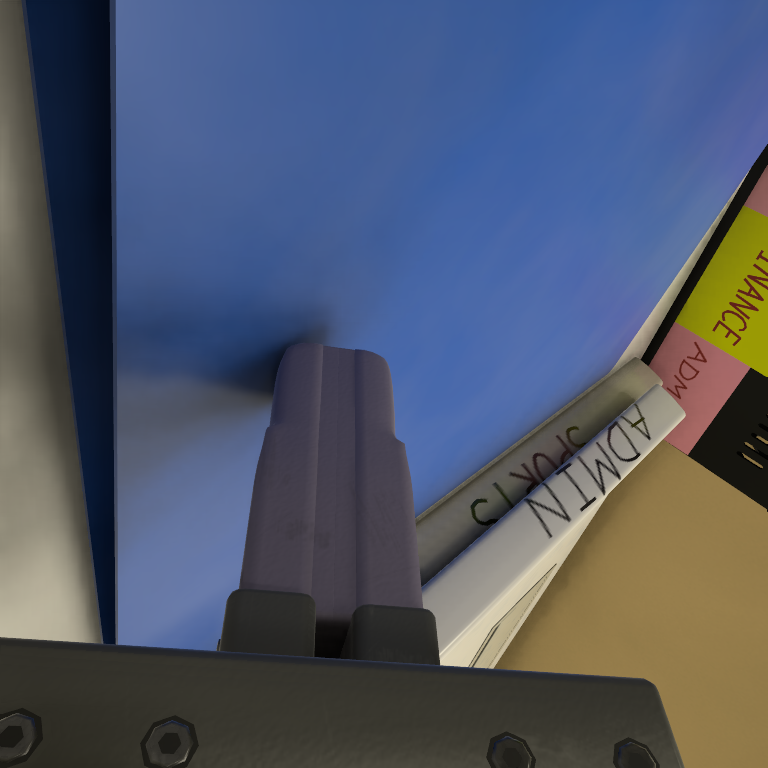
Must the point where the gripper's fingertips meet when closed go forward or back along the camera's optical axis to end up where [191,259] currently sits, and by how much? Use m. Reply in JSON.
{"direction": "back", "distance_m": 0.038}

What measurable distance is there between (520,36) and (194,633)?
0.538 feet

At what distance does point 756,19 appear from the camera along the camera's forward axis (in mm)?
188

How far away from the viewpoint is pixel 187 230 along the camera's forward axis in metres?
0.088

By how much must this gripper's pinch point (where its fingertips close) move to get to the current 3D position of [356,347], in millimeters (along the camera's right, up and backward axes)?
(4, 7, -13)

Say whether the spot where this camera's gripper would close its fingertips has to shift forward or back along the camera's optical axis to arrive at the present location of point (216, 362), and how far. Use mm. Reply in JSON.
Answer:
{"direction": "back", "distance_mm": 19}

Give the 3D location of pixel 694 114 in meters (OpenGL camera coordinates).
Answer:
(0.093, 0.081, -0.202)

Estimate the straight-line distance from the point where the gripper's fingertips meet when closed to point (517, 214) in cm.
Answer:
6.3

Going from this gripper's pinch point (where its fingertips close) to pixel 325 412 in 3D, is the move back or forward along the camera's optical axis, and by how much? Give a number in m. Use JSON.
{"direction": "back", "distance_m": 0.020}

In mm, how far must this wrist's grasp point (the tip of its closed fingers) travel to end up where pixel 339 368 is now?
11

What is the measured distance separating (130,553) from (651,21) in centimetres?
15.3

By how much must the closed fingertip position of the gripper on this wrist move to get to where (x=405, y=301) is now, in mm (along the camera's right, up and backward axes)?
(15, 17, -16)

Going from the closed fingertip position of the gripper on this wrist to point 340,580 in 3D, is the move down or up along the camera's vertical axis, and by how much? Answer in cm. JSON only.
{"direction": "down", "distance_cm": 2.6}

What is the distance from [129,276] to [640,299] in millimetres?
284

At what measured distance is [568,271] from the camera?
21.4 cm

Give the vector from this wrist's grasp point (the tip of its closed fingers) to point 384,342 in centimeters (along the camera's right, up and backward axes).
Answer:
(1.0, 0.8, -2.2)

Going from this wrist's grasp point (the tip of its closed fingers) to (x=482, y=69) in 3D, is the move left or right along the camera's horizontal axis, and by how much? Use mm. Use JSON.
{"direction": "right", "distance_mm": 26}

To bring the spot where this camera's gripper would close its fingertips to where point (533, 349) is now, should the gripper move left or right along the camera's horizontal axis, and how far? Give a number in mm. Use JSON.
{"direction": "right", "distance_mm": 64}

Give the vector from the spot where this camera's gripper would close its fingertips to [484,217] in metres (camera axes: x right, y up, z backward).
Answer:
(0.032, 0.035, -0.017)

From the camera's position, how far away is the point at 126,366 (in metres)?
0.096
